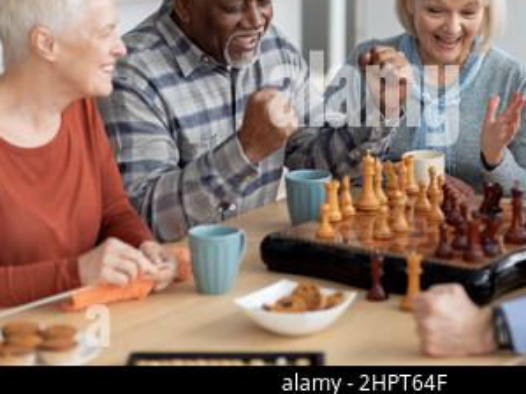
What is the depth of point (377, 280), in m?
2.25
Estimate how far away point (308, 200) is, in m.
2.64
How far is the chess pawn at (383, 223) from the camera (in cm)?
240.2
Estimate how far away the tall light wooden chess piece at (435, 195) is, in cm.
255.9
